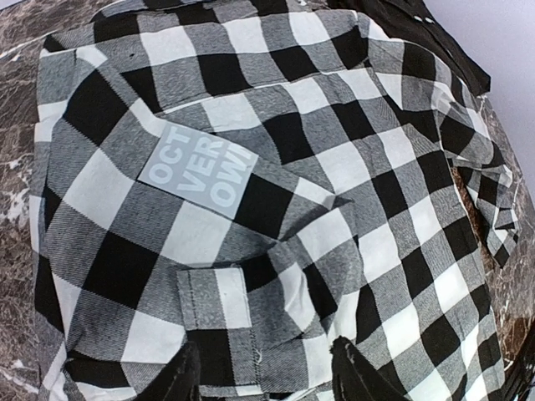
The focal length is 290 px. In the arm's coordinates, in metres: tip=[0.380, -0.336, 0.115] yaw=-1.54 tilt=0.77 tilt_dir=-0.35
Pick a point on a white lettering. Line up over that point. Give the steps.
White lettering: at (221, 188)
Spot straight below the gripper: (221, 324)
Offset right in the picture ~ -0.001 m
Offset up in the picture ~ 0.088 m
Picture right, in the arm's axes = (cos(yaw), sin(yaw)) = (cos(-1.54), sin(-1.54)) = (0.031, -1.000)
Picture up, in the arm's axes = (-sin(yaw), cos(yaw)) = (1.000, 0.031)
Move = offset right * picture right + offset up * picture up = -0.001 * (0.031, -1.000) + 0.088 * (1.000, 0.031) = (0.088, 0.004) m
Target = tip + move = (0.380, -0.336) + (0.088, 0.004) = (0.468, -0.332) m
Distance to move = sqrt(0.088**2 + 0.004**2) = 0.088 m
Lined up before the move (within 0.02 m)? 0.088 >= 0.02, so no
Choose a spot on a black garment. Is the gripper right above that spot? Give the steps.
Black garment: at (405, 20)
Spot straight below the gripper: (221, 324)
Offset right in the picture ~ 0.227 m
Offset up in the picture ~ 0.347 m
Picture right, in the arm's axes = (cos(yaw), sin(yaw)) = (cos(-1.54), sin(-1.54)) = (0.031, -1.000)
Picture up, in the arm's axes = (-sin(yaw), cos(yaw)) = (1.000, 0.031)
Move = offset right * picture right + offset up * picture up = 0.227 * (0.031, -1.000) + 0.347 * (1.000, 0.031) = (0.354, -0.216) m
Target = tip + move = (0.380, -0.336) + (0.354, -0.216) = (0.734, -0.552) m
Distance to move = sqrt(0.354**2 + (-0.216)**2) = 0.415 m
Lined up (within 0.02 m)? 0.415 >= 0.02, so no
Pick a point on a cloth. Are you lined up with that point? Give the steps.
Cloth: at (331, 124)
Spot straight below the gripper: (221, 324)
Offset right in the picture ~ 0.096 m
Offset up in the picture ~ 0.161 m
Picture right, in the arm's axes = (cos(yaw), sin(yaw)) = (cos(-1.54), sin(-1.54)) = (0.031, -1.000)
Picture up, in the arm's axes = (-sin(yaw), cos(yaw)) = (1.000, 0.031)
Move = offset right * picture right + offset up * picture up = 0.096 * (0.031, -1.000) + 0.161 * (1.000, 0.031) = (0.164, -0.091) m
Target = tip + move = (0.380, -0.336) + (0.164, -0.091) = (0.544, -0.427) m
Distance to move = sqrt(0.164**2 + (-0.091)**2) = 0.188 m
Lined up (within 0.02 m)? 0.188 >= 0.02, so no
